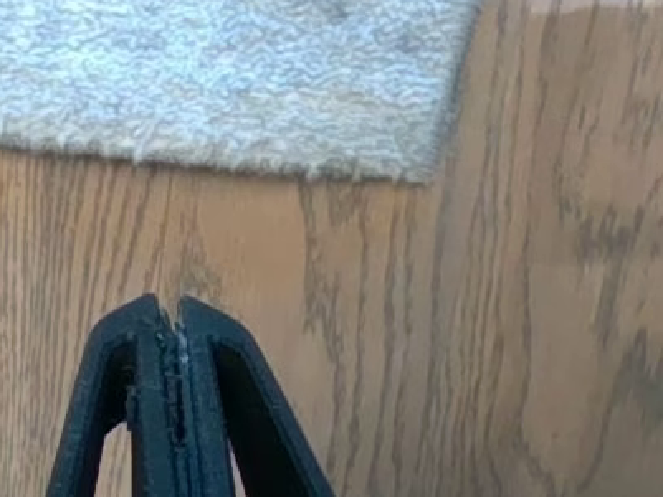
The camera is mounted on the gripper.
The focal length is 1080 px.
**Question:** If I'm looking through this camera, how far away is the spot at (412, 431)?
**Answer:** Around 0.51 meters

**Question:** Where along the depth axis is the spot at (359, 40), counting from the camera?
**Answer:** Around 0.43 meters

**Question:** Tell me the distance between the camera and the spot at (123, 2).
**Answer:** Around 0.41 meters

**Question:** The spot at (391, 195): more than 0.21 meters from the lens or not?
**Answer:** Yes

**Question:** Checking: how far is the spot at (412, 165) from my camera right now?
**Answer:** Around 0.46 meters

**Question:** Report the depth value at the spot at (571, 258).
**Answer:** Around 0.49 meters

